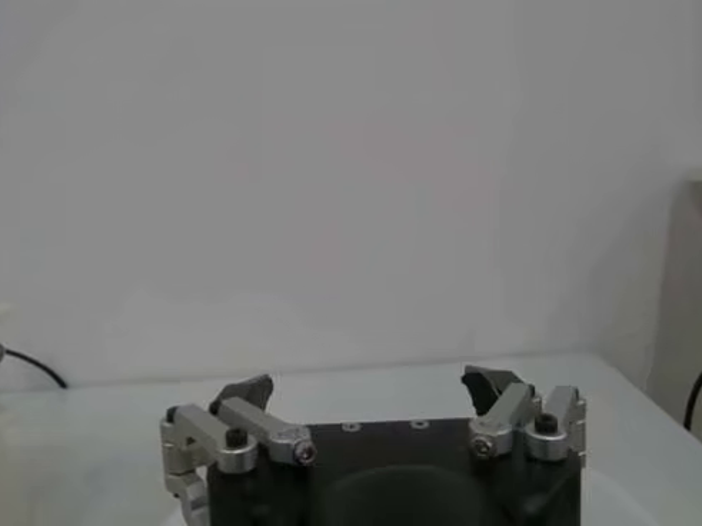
### Which of the surface at [539, 85] and the surface at [279, 362] is the camera farther from?
the surface at [279, 362]

### What is the depth value of the surface at [238, 40]?
around 55.7 centimetres

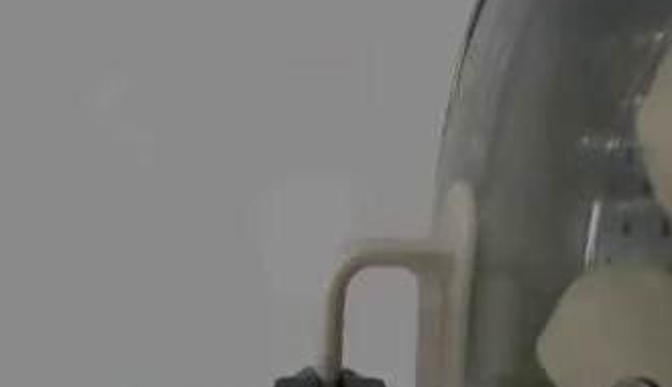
### What is the depth value of the surface at [300, 178]?
around 56.1 centimetres

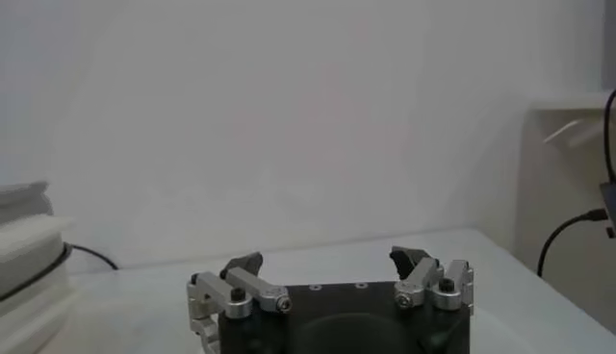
### What is the depth value of the surface at [55, 230]?
around 24.6 centimetres

